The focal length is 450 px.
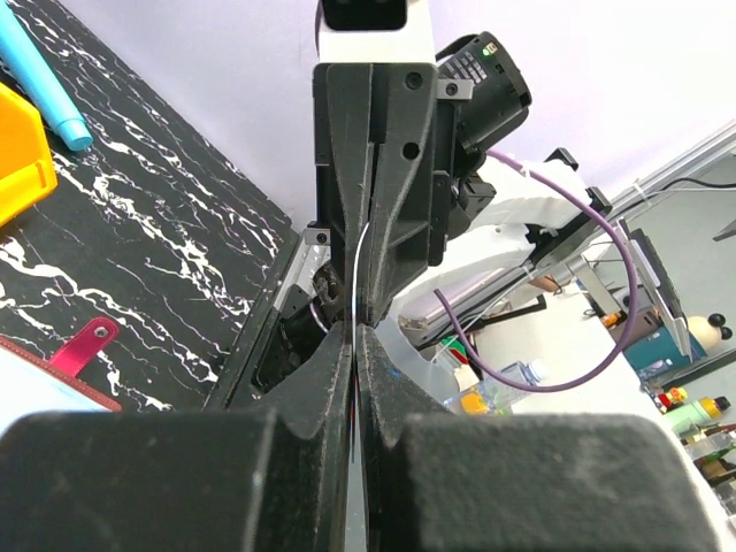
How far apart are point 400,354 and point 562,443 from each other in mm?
756

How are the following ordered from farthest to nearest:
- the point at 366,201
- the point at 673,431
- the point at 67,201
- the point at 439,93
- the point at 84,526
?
the point at 673,431 → the point at 67,201 → the point at 439,93 → the point at 366,201 → the point at 84,526

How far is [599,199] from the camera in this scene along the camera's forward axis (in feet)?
1.58

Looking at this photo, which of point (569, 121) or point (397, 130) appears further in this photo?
point (569, 121)

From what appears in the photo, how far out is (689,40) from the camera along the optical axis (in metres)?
0.59

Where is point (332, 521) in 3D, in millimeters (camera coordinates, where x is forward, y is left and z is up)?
(67, 4, -36)

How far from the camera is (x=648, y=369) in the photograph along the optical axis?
259.9 cm

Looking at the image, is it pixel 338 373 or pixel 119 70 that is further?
pixel 119 70

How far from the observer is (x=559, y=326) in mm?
2990

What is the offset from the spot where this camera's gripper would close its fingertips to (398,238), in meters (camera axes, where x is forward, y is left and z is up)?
(0.055, -0.019, 0.037)

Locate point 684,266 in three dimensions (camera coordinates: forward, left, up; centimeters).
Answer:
(265.3, -193.9, 8.1)

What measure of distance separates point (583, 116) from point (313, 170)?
41.5cm

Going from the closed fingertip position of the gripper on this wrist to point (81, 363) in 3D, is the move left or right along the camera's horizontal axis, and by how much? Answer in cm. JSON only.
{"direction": "left", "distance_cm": 21.0}

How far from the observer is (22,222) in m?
0.37

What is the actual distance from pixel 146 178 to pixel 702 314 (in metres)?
2.98

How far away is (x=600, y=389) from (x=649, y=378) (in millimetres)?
288

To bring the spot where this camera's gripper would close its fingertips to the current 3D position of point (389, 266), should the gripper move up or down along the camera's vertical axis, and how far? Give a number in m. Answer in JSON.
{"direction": "up", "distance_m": 0.024}

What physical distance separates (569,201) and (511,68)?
0.23 metres

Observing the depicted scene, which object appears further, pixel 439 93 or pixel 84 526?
pixel 439 93

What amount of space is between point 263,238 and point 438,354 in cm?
44.2

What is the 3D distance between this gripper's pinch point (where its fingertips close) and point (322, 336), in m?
0.37

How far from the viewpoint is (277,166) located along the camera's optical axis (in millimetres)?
730

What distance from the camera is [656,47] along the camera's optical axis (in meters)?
0.60

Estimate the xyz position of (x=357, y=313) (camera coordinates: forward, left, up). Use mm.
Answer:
(174, 1, -13)

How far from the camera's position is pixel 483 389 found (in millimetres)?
758

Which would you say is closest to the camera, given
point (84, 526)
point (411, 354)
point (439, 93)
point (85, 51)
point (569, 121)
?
point (84, 526)

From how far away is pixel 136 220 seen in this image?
0.48m
